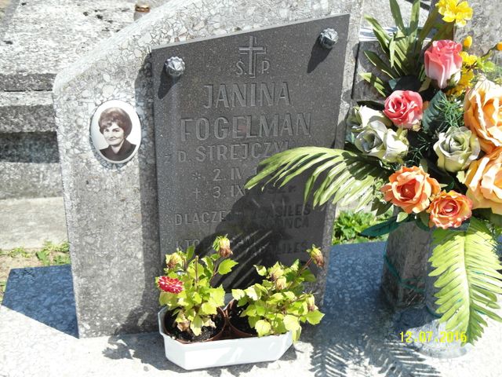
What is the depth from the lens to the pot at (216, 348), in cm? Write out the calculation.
Edge pixels: (157, 317), (292, 344)
Real size across the view ~ 29.7 cm
Apparent size = sqrt((292 - 157)**2 + (344 - 317)**2) = 138 px
Focal length ~ 710 px
Depth = focal length * real size / apparent size = 710 * 29.7 / 138 = 152.8 cm
